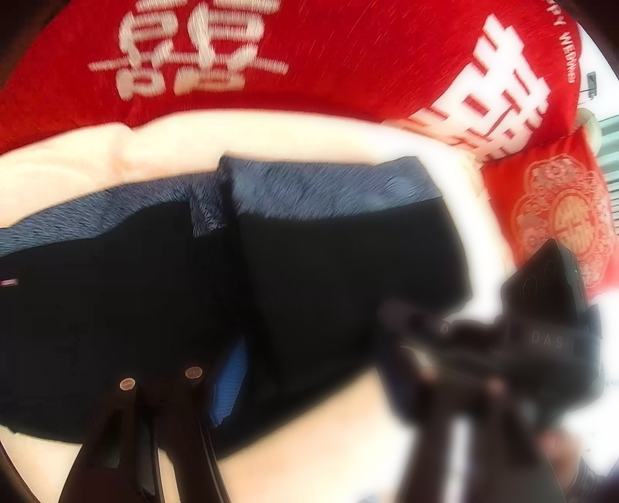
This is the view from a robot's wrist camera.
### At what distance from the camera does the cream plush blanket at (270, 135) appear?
About 21 centimeters

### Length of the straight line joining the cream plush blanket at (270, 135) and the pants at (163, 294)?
About 17 centimeters

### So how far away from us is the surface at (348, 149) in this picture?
About 24 centimeters

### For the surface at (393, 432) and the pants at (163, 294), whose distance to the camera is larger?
The surface at (393, 432)

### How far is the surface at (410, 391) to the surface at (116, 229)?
About 21 centimeters

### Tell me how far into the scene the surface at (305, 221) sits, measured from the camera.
About 16 centimeters

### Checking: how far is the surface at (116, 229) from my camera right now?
About 14 centimeters

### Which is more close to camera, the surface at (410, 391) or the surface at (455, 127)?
The surface at (410, 391)

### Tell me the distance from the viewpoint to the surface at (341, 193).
About 18 centimeters

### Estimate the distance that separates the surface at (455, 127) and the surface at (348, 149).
About 18 centimeters

